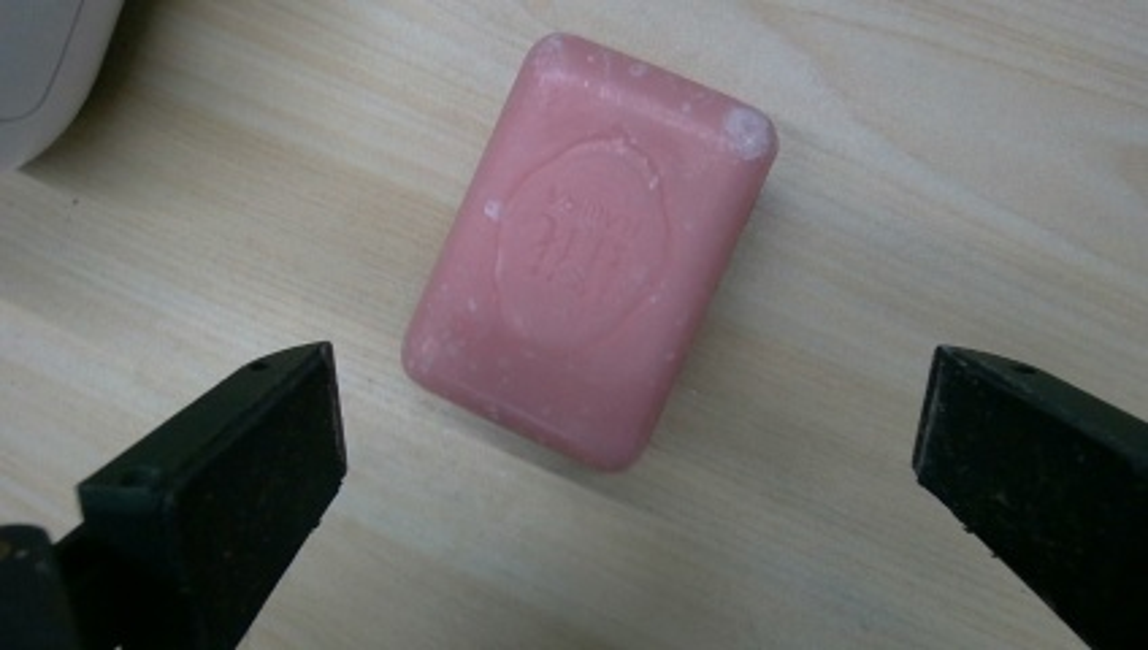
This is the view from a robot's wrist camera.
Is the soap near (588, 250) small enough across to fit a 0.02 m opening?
No.
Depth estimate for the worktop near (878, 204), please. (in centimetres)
13.3
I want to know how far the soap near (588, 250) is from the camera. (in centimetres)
11.2
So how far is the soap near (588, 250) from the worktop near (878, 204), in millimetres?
71
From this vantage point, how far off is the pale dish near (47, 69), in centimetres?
11.9
